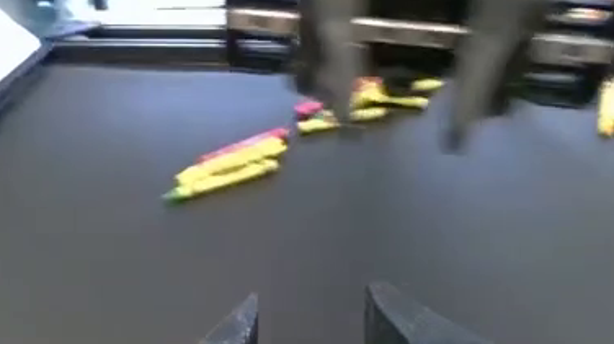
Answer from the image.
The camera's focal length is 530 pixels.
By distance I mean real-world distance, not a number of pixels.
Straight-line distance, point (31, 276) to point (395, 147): 30 cm.
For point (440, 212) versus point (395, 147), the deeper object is point (395, 147).
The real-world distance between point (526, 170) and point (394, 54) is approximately 23 cm.
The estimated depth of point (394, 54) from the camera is 25 cm.
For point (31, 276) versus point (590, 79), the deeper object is point (31, 276).
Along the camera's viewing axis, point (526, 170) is 43 cm out.
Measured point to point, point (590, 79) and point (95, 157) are 35 cm apart.
